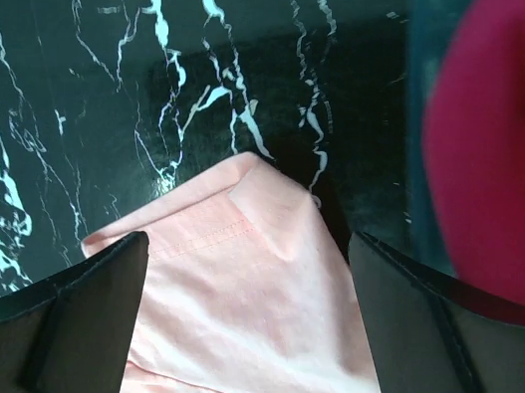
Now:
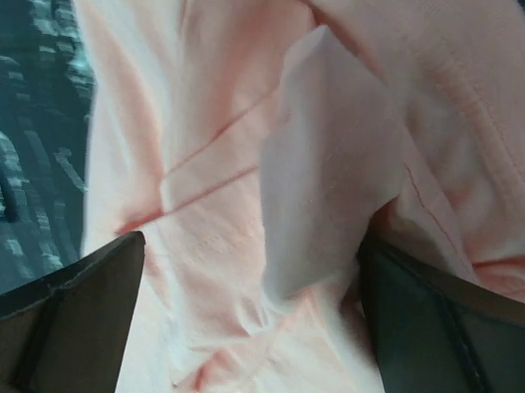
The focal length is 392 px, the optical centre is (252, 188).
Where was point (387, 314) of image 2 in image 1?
on the gripper
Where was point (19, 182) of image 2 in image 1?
out of view
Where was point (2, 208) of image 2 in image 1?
out of view
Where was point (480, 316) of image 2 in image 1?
on the gripper
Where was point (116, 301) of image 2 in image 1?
on the gripper
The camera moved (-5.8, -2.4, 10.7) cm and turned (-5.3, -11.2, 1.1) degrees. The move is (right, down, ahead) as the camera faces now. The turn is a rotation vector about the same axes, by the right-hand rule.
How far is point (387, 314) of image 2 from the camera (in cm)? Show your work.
In image 1: it moves with the camera, so can't triangulate
Estimated depth ≈ 11.2 cm
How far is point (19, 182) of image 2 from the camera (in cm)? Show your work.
In image 1: out of view, so can't triangulate
Estimated depth ≈ 29.8 cm
